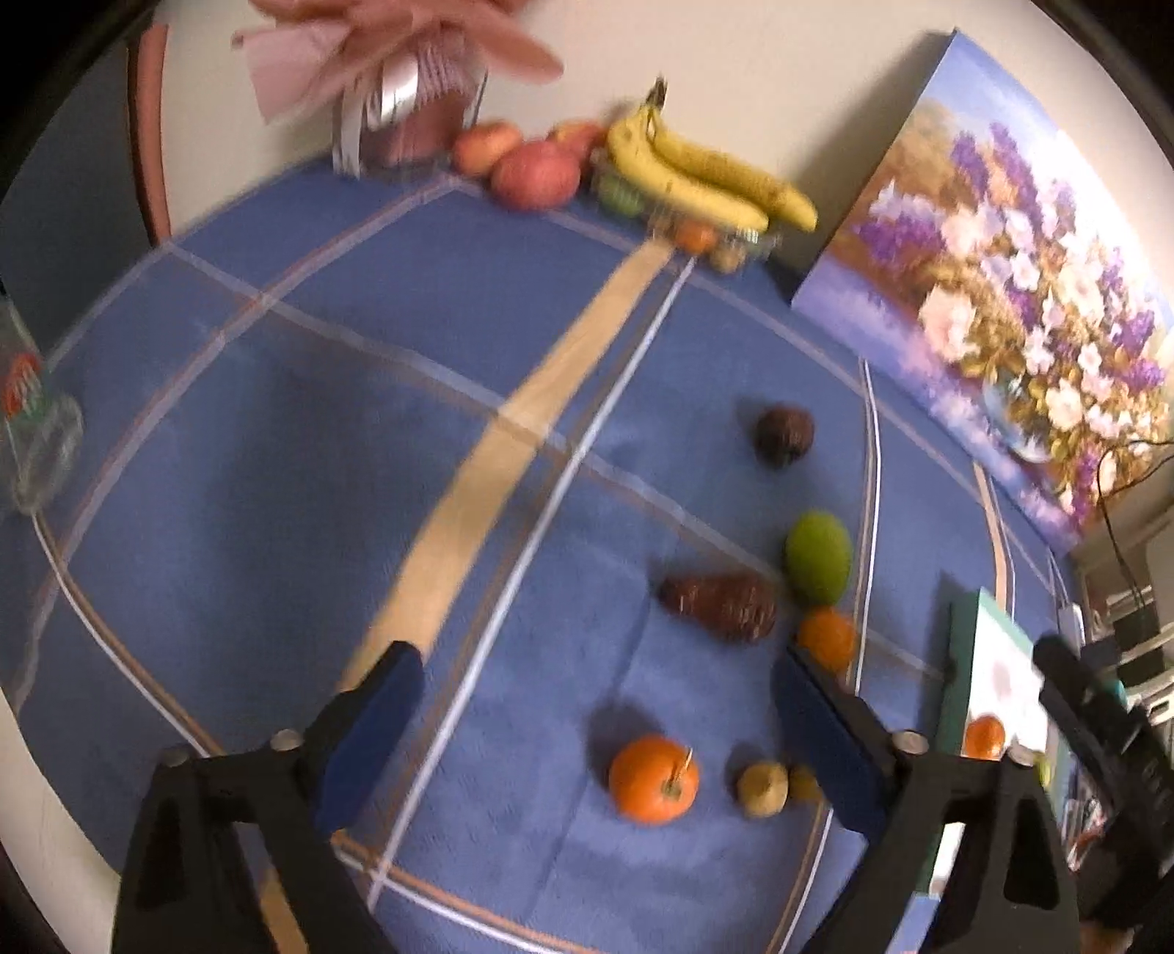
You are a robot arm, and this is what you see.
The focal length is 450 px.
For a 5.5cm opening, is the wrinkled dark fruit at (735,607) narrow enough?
Yes.
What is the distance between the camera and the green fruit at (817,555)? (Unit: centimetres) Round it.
21cm.
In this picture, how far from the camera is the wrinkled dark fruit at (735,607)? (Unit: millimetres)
183mm.
